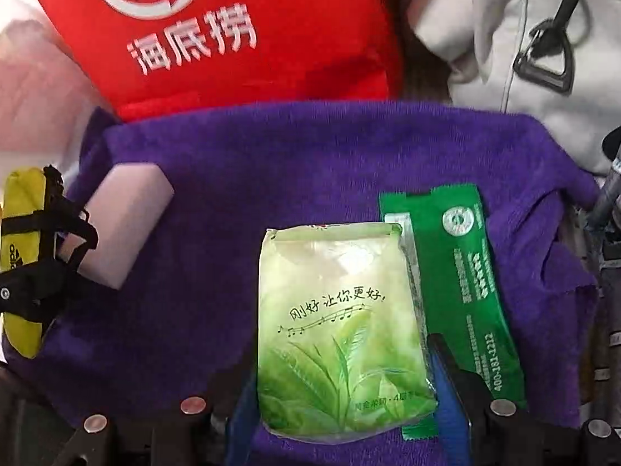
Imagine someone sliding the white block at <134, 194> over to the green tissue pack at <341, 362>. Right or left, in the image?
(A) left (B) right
(B)
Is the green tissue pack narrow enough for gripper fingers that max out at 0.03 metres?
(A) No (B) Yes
(A)
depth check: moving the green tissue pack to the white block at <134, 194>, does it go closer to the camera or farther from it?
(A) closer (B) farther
(B)
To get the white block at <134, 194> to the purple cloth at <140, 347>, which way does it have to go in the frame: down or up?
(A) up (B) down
(B)
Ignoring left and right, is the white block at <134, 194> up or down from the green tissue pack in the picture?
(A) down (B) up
(B)
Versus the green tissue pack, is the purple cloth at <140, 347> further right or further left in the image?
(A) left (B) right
(A)
